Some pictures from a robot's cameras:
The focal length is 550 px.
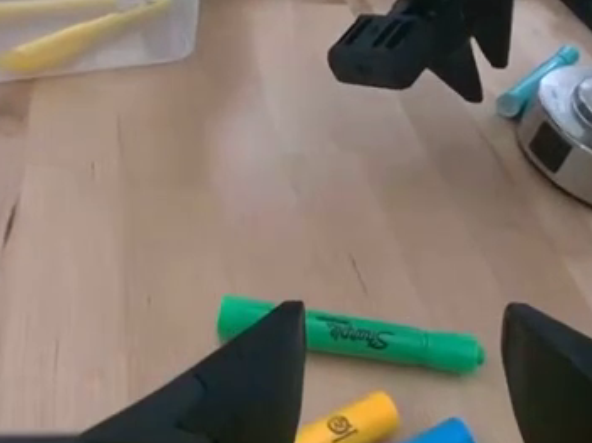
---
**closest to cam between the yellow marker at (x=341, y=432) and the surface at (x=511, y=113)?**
yellow marker at (x=341, y=432)

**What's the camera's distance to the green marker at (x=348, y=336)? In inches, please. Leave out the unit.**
9.5

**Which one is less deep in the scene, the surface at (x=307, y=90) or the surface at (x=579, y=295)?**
surface at (x=579, y=295)

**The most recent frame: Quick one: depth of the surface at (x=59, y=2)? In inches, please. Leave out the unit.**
13.4

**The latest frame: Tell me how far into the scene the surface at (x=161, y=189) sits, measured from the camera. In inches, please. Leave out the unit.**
12.2

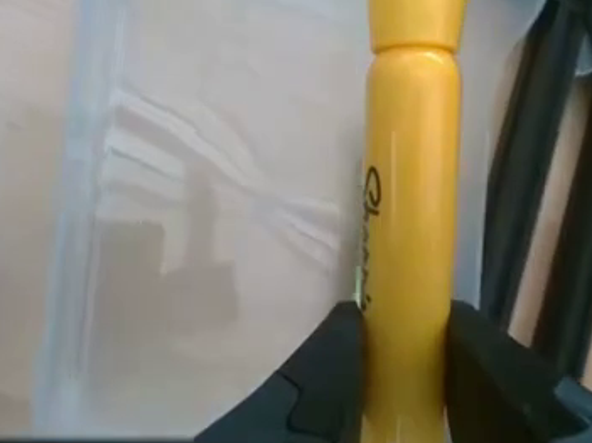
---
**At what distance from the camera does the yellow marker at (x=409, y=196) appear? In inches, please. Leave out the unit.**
3.5

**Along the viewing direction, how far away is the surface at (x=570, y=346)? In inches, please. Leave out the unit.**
10.2

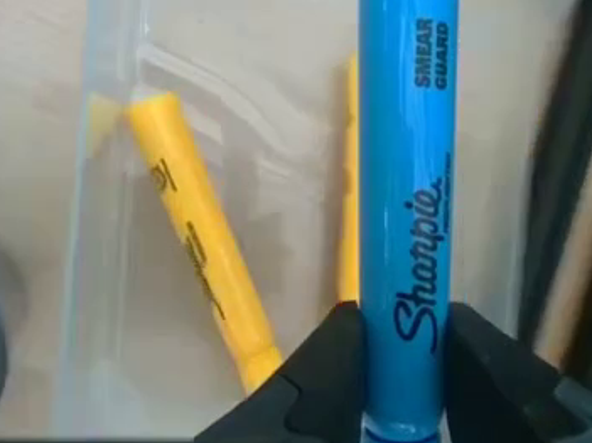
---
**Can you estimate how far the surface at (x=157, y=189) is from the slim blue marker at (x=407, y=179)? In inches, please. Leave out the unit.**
5.3

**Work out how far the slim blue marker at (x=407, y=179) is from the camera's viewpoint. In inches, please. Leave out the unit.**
3.5

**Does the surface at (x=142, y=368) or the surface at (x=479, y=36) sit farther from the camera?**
surface at (x=479, y=36)

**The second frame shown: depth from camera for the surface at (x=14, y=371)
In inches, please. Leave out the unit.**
7.5

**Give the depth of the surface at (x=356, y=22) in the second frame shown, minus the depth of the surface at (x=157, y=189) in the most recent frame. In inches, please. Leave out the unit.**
1.6

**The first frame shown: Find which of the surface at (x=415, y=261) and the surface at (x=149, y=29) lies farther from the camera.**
surface at (x=149, y=29)

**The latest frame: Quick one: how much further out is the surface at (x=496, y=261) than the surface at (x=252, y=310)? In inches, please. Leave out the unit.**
2.0

